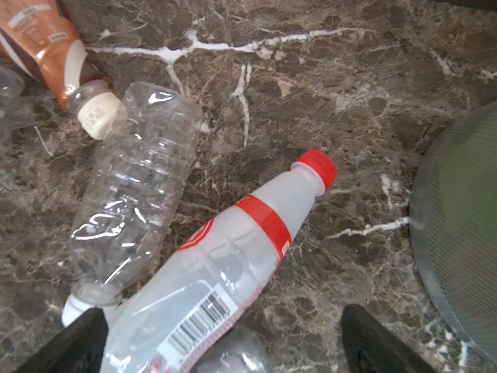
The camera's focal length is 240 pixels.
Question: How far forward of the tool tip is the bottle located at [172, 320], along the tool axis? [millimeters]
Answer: 25 millimeters

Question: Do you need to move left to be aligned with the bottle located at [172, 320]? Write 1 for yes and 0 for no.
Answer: 1

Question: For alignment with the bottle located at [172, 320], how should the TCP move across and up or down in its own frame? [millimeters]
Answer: 27 millimeters left and 36 millimeters down

